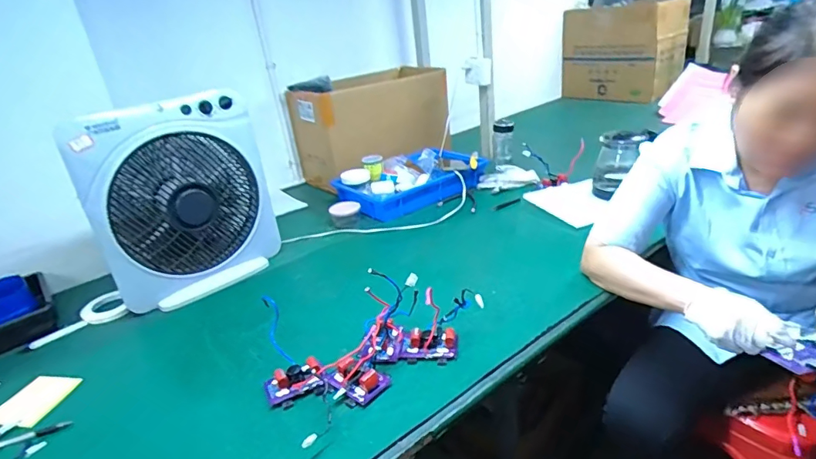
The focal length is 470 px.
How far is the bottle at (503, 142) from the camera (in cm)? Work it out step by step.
Opposite edges: (504, 118), (501, 165)
Physical size ~ 15.0 cm
Size in pixels = sqrt((504 - 501)**2 + (165 - 118)**2) = 47 px
Depth = focal length * physical size / size in pixels = 470 * 15.0 / 47 = 150.0 cm
